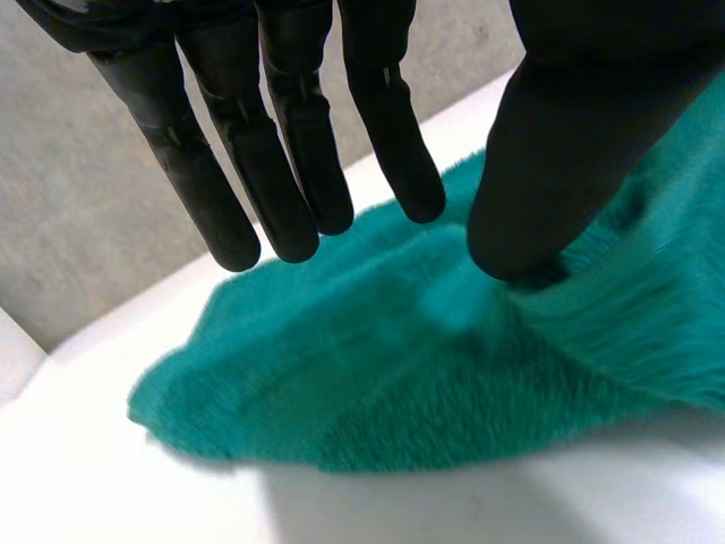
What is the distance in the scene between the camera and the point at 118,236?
58.8cm

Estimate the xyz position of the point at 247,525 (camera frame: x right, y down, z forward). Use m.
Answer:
(-0.041, 0.088, 0.156)

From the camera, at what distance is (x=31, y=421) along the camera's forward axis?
14.40 inches

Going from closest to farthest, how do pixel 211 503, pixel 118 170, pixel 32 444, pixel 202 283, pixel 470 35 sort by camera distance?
pixel 211 503, pixel 32 444, pixel 202 283, pixel 118 170, pixel 470 35

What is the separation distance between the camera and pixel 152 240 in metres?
0.604

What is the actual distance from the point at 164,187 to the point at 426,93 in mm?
410

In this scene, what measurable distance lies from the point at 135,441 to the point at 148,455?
2.6cm

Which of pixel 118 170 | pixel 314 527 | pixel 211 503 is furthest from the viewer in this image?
pixel 118 170

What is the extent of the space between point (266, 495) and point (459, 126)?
1.545 ft

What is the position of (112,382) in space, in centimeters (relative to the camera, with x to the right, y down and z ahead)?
(-20.0, 8.5, 35.2)

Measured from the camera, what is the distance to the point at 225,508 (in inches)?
6.65

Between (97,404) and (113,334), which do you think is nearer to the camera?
(97,404)

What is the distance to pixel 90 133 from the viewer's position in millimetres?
548

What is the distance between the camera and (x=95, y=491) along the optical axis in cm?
22.2

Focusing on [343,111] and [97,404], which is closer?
[97,404]

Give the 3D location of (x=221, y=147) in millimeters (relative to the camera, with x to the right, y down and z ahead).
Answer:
(-193, -174, 601)

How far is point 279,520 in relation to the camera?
0.152 m

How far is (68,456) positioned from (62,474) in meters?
0.019

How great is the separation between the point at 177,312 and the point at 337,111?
1.229 feet

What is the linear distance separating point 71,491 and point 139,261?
1.390 ft

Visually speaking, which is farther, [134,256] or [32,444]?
[134,256]

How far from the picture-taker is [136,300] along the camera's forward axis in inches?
23.04

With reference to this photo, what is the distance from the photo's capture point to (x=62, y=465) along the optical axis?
26.5cm
